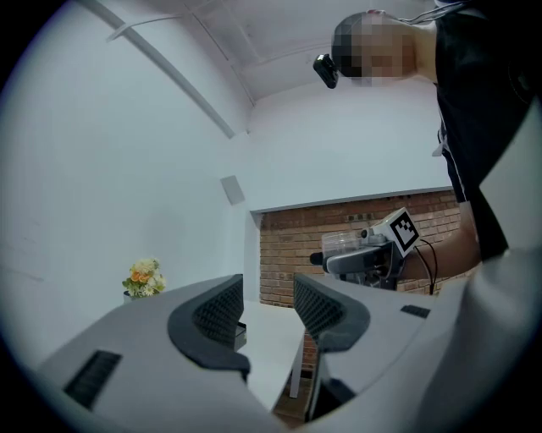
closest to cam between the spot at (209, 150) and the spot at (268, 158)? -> spot at (209, 150)
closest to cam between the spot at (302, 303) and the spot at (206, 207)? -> spot at (302, 303)
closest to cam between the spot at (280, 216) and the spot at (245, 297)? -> spot at (245, 297)
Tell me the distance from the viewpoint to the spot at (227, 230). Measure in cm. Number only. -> 94.7
